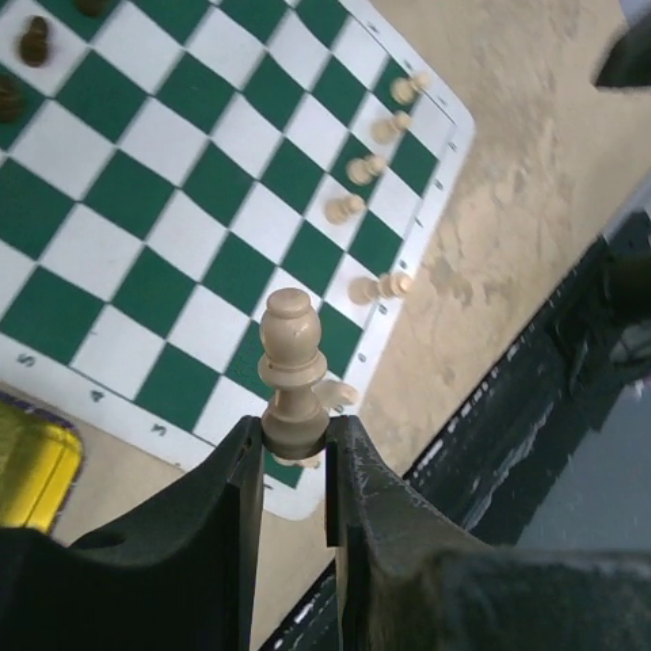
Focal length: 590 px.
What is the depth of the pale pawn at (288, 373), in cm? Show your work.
Real size ≈ 1.5 cm
Edges: (259, 375), (326, 372)
Apparent size = sqrt((326 - 259)^2 + (375 - 372)^2) = 67 px
Distance = focal length * real size / apparent size = 590 * 1.5 / 67 = 13.2 cm
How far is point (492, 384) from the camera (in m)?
0.450
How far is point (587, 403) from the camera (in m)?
0.510
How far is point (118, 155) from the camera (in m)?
0.302
